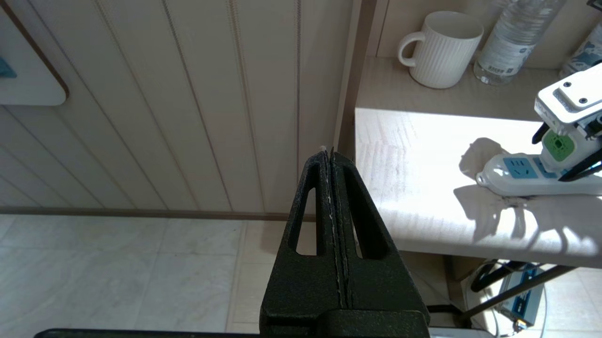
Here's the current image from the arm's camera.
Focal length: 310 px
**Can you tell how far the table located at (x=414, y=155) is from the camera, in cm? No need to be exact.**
43

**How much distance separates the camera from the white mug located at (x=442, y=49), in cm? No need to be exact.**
48

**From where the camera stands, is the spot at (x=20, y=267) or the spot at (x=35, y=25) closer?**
spot at (x=35, y=25)

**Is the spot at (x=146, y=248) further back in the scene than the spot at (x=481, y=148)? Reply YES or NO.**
YES

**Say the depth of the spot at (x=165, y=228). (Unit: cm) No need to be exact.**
117

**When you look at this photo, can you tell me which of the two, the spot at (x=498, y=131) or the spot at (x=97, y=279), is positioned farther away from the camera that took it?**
spot at (x=97, y=279)

